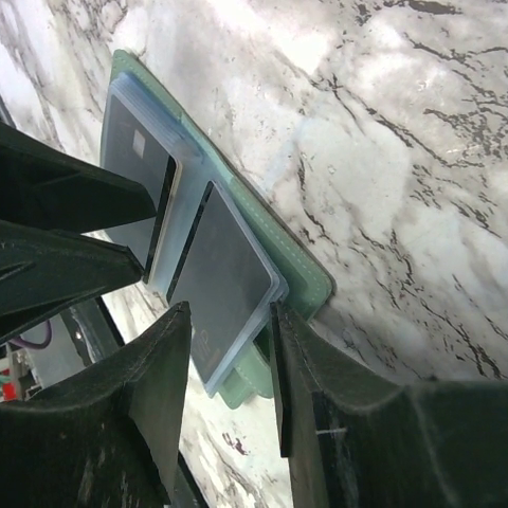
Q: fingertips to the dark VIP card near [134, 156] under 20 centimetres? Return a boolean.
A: True
